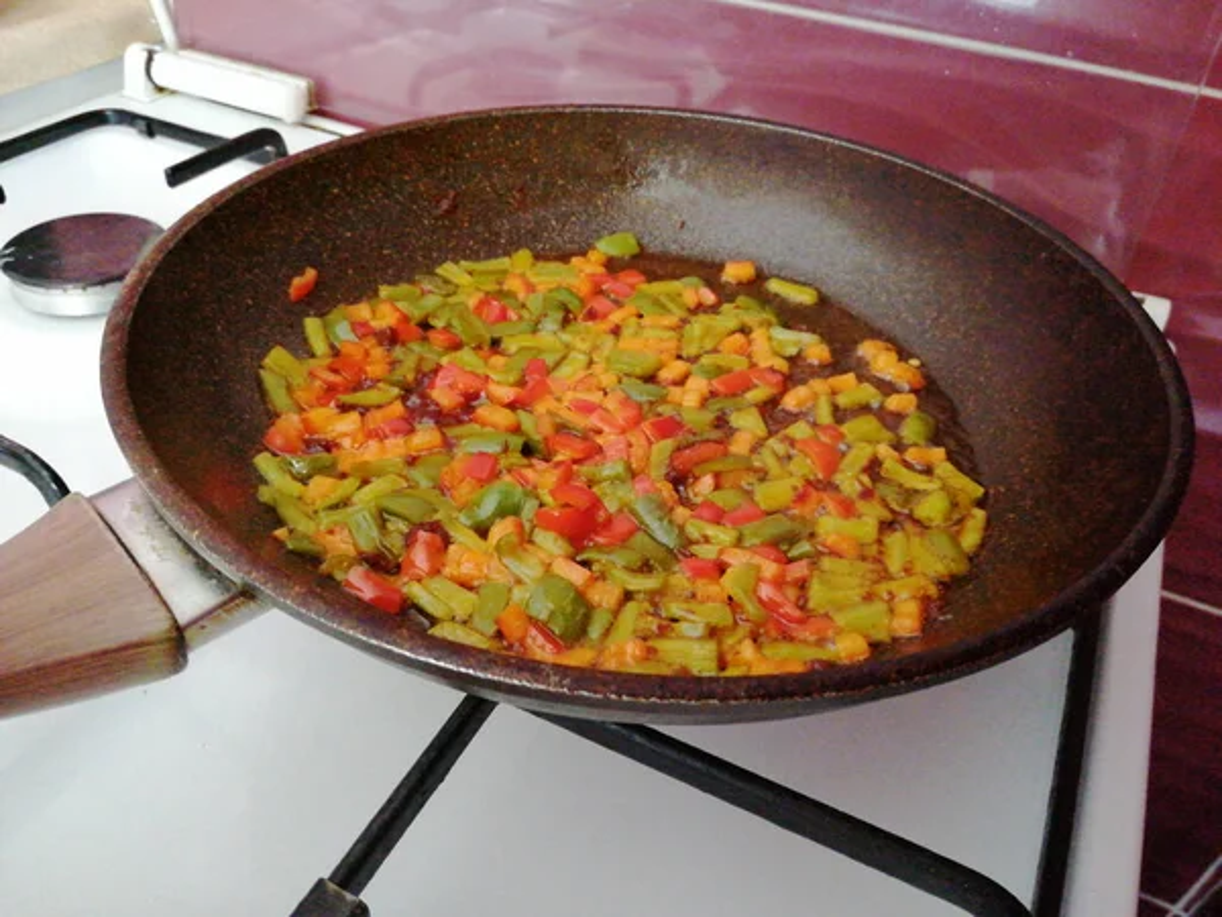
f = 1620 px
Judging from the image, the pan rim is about 10.2 in long.
